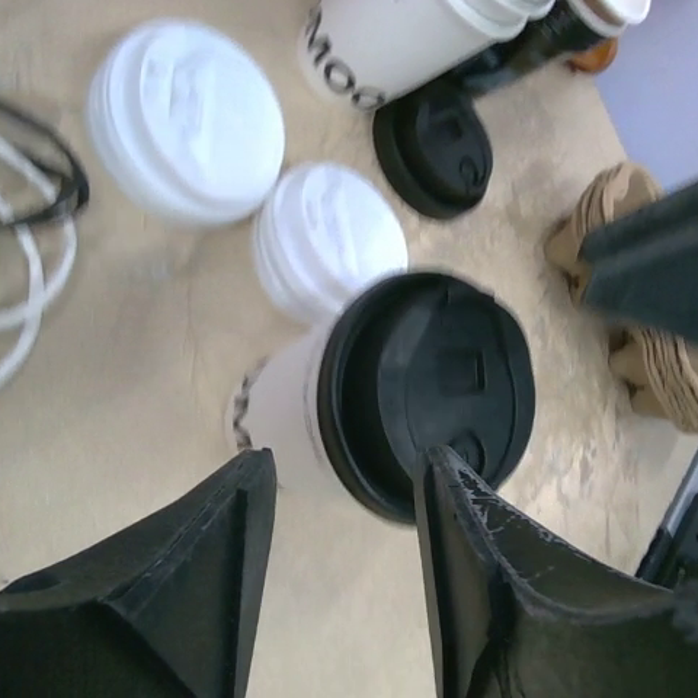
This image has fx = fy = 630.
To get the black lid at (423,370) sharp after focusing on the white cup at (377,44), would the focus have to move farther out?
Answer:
No
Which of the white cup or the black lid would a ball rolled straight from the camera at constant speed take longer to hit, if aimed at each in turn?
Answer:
The white cup
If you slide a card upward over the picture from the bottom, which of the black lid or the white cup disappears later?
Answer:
The white cup
